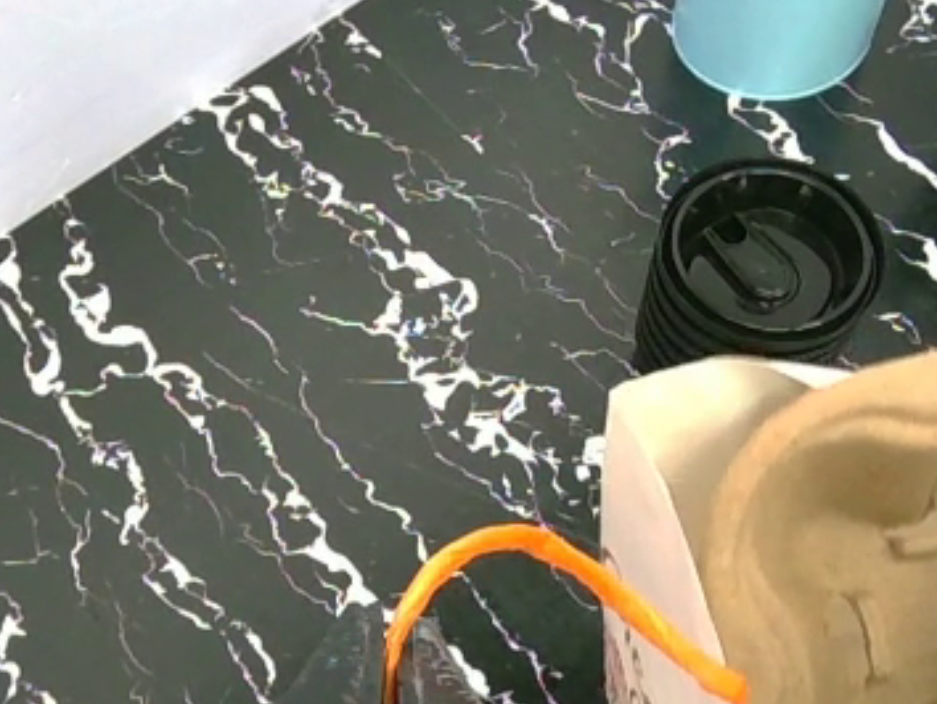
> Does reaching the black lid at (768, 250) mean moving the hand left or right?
Right, as far as I can tell.
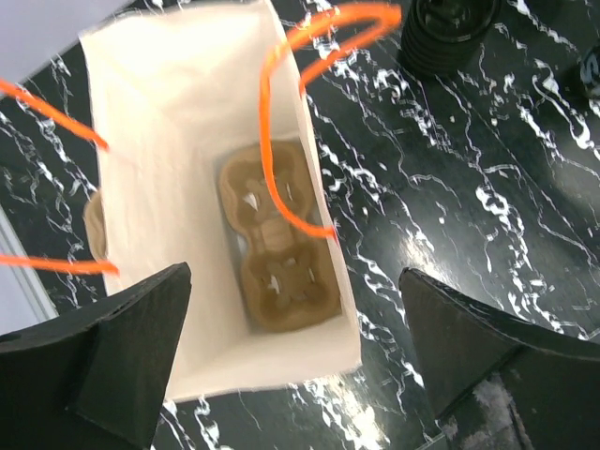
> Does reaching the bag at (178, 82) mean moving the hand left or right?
Left, as far as I can tell.
